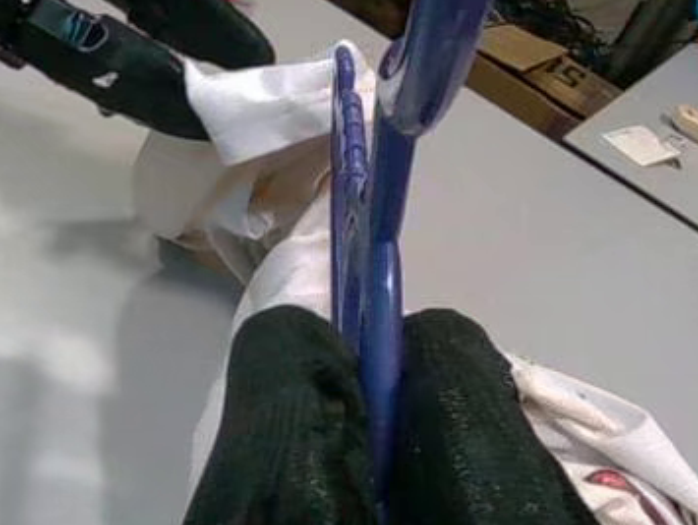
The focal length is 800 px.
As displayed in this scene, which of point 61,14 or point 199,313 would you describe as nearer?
point 61,14

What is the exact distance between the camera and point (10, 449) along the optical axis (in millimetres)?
252

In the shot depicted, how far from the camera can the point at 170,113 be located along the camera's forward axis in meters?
0.24

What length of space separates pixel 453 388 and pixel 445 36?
3.2cm

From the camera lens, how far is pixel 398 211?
0.277 ft

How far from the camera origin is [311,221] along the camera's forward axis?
0.867ft

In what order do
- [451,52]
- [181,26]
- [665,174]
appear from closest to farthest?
[451,52] < [181,26] < [665,174]

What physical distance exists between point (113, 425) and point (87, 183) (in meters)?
0.14

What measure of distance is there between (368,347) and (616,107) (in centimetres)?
80.3

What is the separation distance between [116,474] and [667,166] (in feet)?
2.04

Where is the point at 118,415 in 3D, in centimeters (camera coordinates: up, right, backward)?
(-5.5, -8.3, -27.8)

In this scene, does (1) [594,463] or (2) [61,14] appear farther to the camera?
(1) [594,463]

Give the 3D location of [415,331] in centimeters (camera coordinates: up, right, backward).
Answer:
(-0.7, 0.7, -8.4)

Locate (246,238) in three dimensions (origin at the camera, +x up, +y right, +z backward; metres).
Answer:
(0.008, -0.039, -0.298)

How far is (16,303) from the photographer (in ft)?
0.98

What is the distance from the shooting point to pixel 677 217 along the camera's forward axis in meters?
0.65

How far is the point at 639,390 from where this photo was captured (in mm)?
424

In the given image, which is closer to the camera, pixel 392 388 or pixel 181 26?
pixel 392 388

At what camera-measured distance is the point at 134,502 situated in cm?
25.5

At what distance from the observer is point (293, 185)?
28.5 cm

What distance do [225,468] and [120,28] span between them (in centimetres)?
19.7

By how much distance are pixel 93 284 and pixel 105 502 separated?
0.10 meters

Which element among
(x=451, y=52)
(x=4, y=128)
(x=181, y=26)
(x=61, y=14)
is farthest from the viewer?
(x=4, y=128)
